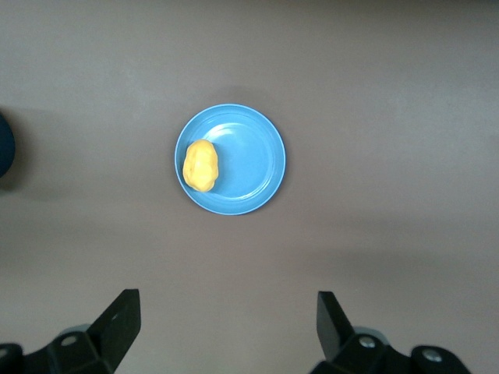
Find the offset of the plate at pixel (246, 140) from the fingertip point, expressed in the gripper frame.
It's 0.6 cm to the right, 10.1 cm up and 39.8 cm forward.
